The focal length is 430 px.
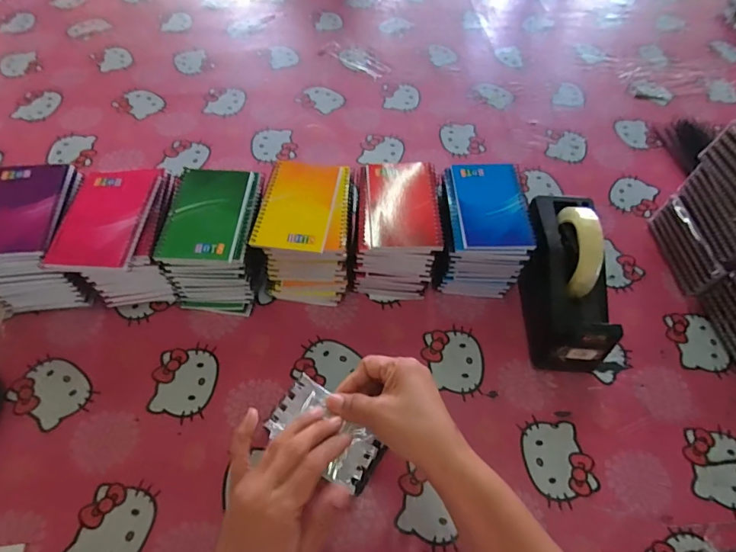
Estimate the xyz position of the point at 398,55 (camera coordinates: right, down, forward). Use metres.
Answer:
(0.061, -0.446, 0.864)

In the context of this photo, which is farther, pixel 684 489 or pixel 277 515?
pixel 684 489

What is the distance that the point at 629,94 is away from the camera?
0.825 m

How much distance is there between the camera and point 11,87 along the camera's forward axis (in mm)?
766

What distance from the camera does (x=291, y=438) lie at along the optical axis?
1.062 ft

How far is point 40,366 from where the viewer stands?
499 millimetres

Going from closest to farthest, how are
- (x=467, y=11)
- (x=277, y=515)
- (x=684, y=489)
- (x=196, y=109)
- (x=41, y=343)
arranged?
(x=277, y=515) → (x=684, y=489) → (x=41, y=343) → (x=196, y=109) → (x=467, y=11)

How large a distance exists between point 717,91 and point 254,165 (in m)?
0.897

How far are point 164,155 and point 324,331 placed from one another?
1.339ft

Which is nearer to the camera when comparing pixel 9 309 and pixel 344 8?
pixel 9 309

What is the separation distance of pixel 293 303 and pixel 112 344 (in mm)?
223

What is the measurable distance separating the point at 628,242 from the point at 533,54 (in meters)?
0.484

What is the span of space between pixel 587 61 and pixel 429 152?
446mm

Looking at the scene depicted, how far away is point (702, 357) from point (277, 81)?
0.796 metres

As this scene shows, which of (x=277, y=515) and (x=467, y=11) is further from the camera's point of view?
(x=467, y=11)

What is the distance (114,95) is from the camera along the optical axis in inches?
29.83

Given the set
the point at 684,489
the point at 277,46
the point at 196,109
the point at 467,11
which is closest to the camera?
the point at 684,489

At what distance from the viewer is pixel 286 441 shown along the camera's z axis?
12.66 inches

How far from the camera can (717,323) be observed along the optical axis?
0.547 meters

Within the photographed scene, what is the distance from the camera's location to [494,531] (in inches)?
10.90

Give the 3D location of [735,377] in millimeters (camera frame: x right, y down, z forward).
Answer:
(446, 122, 518)

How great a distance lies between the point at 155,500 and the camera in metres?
0.433

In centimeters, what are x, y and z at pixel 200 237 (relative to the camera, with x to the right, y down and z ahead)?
(-18.1, -4.1, 46.1)
